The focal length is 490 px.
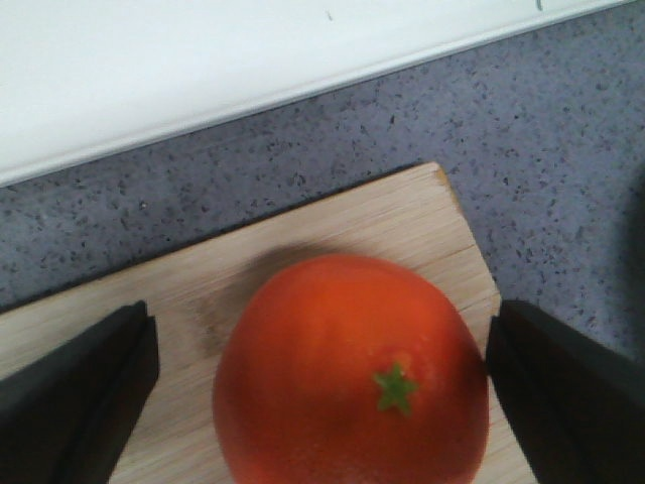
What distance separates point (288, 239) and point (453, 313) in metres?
0.063

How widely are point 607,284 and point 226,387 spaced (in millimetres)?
164

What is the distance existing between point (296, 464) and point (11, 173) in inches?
5.13

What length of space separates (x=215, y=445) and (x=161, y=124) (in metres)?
0.109

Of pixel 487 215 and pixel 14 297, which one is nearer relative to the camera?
pixel 14 297

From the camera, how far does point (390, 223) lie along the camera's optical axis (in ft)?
0.577

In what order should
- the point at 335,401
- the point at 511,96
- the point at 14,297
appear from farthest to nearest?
1. the point at 511,96
2. the point at 14,297
3. the point at 335,401

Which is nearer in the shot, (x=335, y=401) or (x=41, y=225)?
(x=335, y=401)

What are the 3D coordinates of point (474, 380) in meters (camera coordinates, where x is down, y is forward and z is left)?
(0.038, 0.116, -0.035)

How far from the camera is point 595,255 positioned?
206 millimetres

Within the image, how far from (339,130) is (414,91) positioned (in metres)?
0.038

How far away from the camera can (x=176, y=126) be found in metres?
0.175

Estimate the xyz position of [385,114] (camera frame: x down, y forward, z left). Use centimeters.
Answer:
(-4.3, 20.2, -2.5)

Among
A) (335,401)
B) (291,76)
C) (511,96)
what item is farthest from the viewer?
(511,96)

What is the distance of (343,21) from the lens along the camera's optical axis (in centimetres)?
20.4

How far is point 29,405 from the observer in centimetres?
6.4

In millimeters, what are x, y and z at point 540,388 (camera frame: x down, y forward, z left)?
(29, 86, -37)

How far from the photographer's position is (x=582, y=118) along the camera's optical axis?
0.720 feet

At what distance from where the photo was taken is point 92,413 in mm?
79

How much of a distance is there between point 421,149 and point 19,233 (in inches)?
5.89

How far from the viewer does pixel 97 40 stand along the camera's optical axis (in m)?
0.184

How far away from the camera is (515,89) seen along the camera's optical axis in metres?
0.217

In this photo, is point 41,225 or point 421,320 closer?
point 421,320
